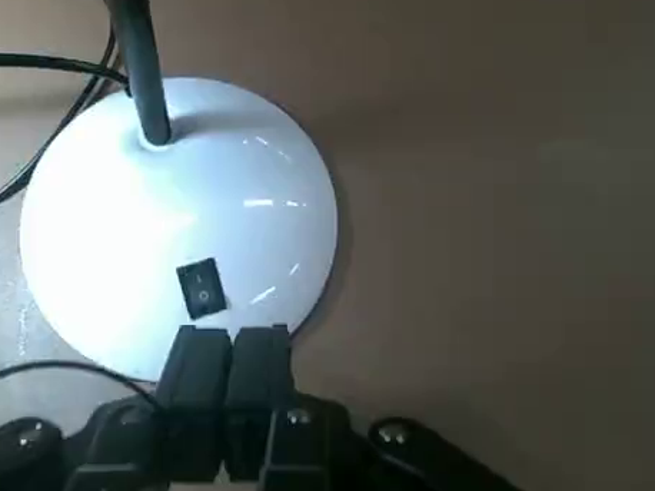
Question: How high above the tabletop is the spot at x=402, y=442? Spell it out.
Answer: One hundred forty-five millimetres

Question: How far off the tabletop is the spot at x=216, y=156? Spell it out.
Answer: Eighteen millimetres

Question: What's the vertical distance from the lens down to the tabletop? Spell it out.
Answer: Two hundred forty-seven millimetres

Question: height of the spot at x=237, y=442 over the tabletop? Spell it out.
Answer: One hundred twenty-six millimetres

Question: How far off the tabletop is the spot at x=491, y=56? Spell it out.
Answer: Zero millimetres

